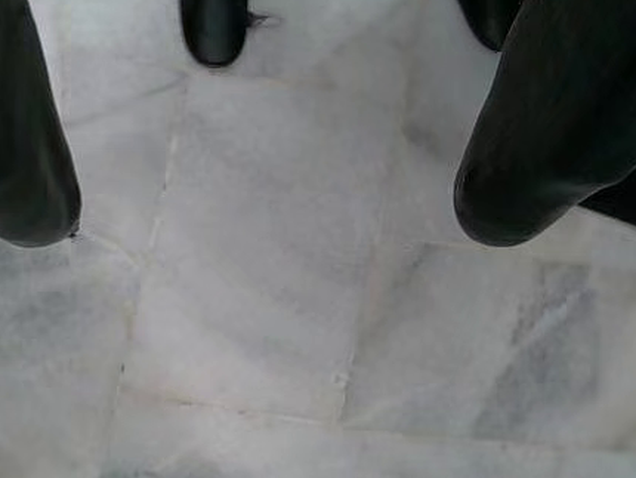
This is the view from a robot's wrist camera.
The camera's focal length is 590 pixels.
Find the depth of the spot at [428, 74]. [m] No need to be exact. Tell me briefly. -> Estimated at 0.68 metres.
I want to know how far the caster wheel seen at [218, 6] is from the camera. [m] No need to be exact. Tell me briefly. -> I'd say 0.60 metres.
How far away does the spot at [160, 284] sit from the point where this was shot in m? No need to be exact. Tell me briefly. -> Looks like 0.66 metres.
Which is the closer of the two, the spot at [104, 11] or the spot at [361, 247]? Tell me briefly. -> the spot at [104, 11]
